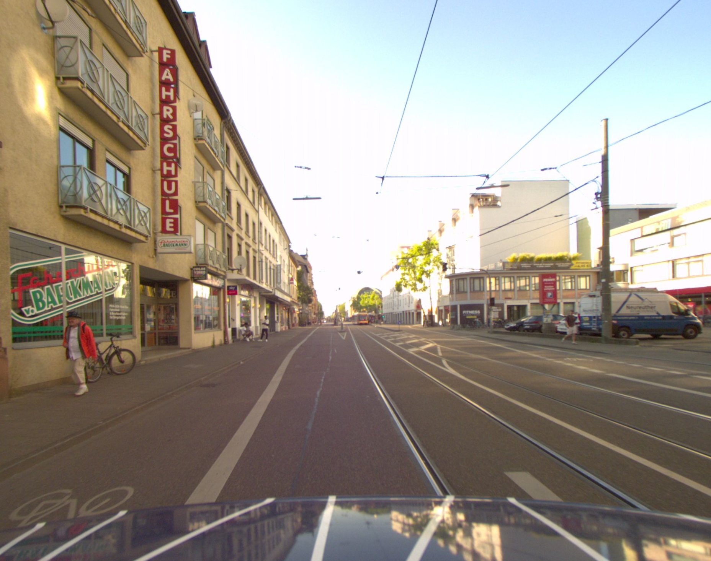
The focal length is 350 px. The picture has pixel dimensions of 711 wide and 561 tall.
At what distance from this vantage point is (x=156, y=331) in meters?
14.4

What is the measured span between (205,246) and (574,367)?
1582 cm

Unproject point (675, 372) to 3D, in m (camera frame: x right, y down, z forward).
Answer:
(10.67, 3.14, 12.15)

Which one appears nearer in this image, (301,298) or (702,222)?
(702,222)

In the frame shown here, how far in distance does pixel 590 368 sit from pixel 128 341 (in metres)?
15.8

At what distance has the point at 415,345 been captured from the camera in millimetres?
24003

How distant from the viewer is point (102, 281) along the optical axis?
29.6 ft

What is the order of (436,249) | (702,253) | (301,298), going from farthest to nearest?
(301,298)
(436,249)
(702,253)

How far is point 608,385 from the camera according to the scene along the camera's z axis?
939cm

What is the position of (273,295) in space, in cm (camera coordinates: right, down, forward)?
(-753, 142, 3101)

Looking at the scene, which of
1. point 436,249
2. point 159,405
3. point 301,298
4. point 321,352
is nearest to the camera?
point 159,405

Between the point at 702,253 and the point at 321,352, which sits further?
the point at 702,253

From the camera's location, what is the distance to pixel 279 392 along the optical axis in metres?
7.81

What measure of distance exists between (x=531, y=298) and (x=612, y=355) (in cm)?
2565

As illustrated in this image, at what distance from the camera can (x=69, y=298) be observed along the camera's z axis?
25.5 ft

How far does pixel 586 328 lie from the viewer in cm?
2010

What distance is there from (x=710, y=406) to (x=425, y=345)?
16.7m

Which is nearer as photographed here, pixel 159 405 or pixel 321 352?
pixel 159 405

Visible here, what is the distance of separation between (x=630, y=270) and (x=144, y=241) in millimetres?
46914

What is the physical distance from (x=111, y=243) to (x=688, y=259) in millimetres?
44603

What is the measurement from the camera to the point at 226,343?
62.6 ft

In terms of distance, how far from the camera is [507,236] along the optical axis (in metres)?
48.0

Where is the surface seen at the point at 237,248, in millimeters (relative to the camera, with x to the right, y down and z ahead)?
(-7918, -2023, 22912)
